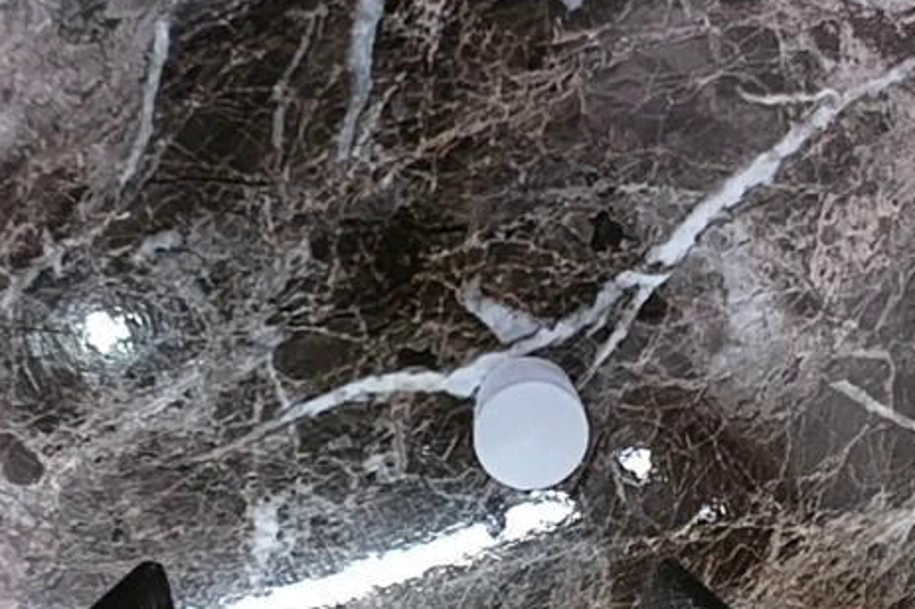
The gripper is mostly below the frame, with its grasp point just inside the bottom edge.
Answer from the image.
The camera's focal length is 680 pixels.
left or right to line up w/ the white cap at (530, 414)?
Should be right.
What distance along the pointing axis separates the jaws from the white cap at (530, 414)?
1.7in.
